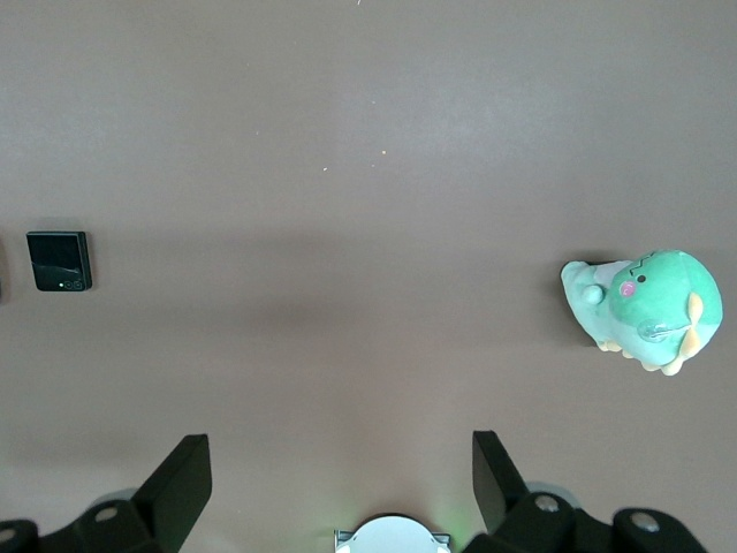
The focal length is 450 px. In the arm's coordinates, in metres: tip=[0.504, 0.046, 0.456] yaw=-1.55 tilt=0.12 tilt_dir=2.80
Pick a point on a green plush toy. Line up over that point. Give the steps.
Green plush toy: pixel (651, 308)
Where the gripper would land: (373, 246)
Gap right in the image ~ 0.291 m
Gap up in the image ~ -0.043 m
Image right, in the arm's axes = (cos(yaw), sin(yaw)) = (cos(-1.55), sin(-1.55)) = (0.021, -1.000)
Image up, in the arm's axes = (-sin(yaw), cos(yaw)) = (1.000, 0.021)
Move = gap right * image right + gap up * image up = 0.291 * (0.021, -1.000) + (-0.043) * (1.000, 0.021) = (-0.037, -0.292) m
New position = tip + move = (0.504, 0.046) + (-0.037, -0.292) = (0.467, -0.246) m
Length of the move = sqrt((-0.037)**2 + (-0.292)**2) = 0.294 m
Lined up to begin with (within 0.02 m)? 0.294 >= 0.02, so no
